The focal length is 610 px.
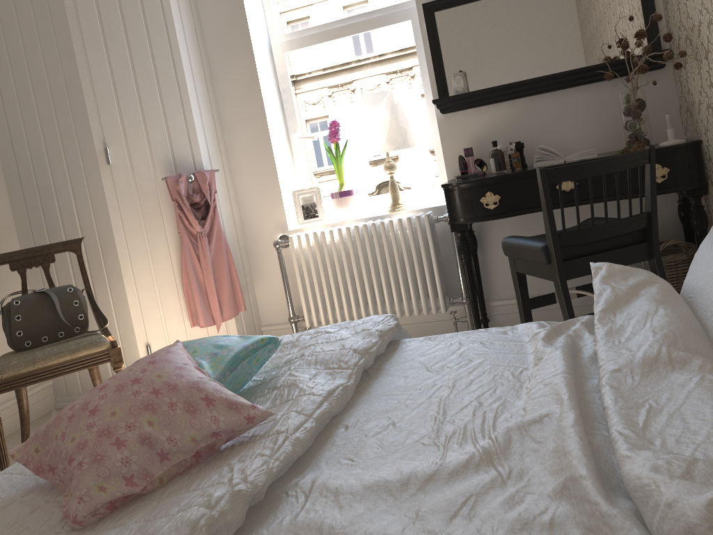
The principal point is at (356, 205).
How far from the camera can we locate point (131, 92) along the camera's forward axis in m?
3.16

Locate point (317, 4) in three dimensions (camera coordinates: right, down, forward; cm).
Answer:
(-23, -118, 362)

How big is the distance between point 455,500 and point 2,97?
3236 mm

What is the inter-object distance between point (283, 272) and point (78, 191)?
1143 millimetres

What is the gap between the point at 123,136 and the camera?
3.14 m

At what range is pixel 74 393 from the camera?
329 cm

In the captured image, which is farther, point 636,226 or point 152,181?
point 152,181

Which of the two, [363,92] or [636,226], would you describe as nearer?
[636,226]

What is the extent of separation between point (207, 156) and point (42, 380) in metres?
1.40

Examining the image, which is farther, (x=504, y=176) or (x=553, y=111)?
(x=553, y=111)

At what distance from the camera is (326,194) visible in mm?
3706

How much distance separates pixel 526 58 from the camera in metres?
3.04

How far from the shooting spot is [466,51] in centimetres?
312

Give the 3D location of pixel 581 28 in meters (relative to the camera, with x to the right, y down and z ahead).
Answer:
(1.08, -0.85, 2.95)

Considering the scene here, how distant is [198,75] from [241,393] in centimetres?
235

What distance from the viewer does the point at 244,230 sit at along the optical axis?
361cm

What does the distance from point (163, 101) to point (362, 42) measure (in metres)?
1.16

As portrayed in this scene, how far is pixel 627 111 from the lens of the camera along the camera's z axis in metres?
2.70

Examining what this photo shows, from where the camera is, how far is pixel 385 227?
320 centimetres

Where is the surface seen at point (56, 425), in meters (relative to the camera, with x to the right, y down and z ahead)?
(-0.55, 0.41, 1.13)

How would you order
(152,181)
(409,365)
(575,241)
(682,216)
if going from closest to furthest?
(409,365), (575,241), (682,216), (152,181)

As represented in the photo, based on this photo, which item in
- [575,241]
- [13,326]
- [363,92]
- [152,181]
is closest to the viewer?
[575,241]

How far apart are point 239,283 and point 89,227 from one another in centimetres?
82
